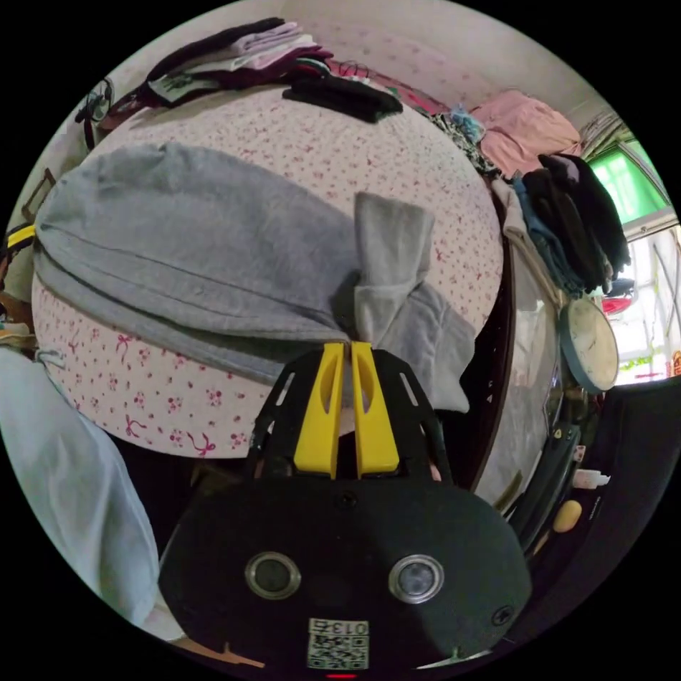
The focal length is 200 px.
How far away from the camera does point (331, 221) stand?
27.3cm

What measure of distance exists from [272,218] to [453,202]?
0.448m

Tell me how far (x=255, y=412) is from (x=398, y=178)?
1.685ft

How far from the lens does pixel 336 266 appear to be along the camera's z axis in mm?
261

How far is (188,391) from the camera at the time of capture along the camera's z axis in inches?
7.60

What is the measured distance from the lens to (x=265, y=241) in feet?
0.774

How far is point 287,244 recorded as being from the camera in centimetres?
24.4

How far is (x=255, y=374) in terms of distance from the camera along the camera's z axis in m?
0.214

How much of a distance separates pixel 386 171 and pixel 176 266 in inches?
17.15

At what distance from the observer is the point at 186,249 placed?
0.663ft

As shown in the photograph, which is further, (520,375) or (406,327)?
(520,375)

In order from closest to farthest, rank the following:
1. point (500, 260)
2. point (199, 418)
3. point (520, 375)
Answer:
1. point (199, 418)
2. point (520, 375)
3. point (500, 260)

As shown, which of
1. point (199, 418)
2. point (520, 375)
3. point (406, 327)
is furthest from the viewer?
point (520, 375)

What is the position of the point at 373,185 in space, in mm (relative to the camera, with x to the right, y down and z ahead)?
(62, -301, 322)

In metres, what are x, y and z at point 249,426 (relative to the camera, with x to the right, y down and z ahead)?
(-0.106, 0.099, 0.207)

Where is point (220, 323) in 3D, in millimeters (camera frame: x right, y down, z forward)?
(-134, -20, 201)

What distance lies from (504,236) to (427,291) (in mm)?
476

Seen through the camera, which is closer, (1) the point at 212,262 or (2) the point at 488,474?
(1) the point at 212,262

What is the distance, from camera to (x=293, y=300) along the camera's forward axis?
9.42 inches

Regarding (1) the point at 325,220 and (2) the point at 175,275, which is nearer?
(2) the point at 175,275

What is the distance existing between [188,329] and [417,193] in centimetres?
48.9

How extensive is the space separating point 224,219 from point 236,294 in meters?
0.114

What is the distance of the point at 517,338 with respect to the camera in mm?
336
